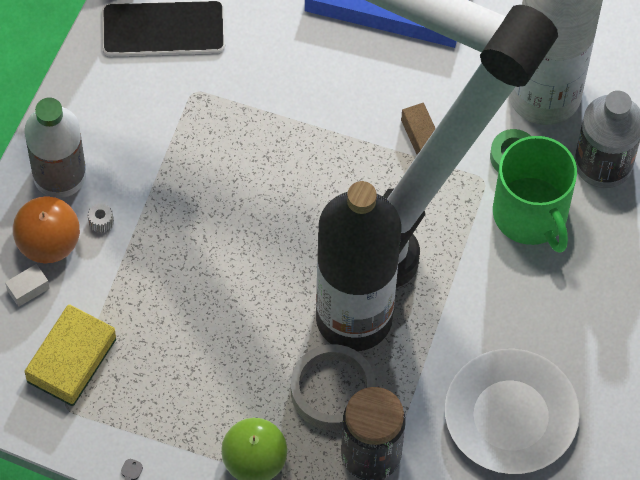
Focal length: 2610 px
1. Work out how far the bottle @ 608,140 is from the camera's viewpoint.
The camera depth at the bottle @ 608,140 is 2.95 meters.
2. Please tell me the depth of the gear @ 102,222 as seen from the camera.
The distance between the lens and the gear @ 102,222 is 2.99 meters.
3. How far away from the viewer does the mug @ 535,192 sit?
The distance from the camera to the mug @ 535,192 is 3.04 meters.
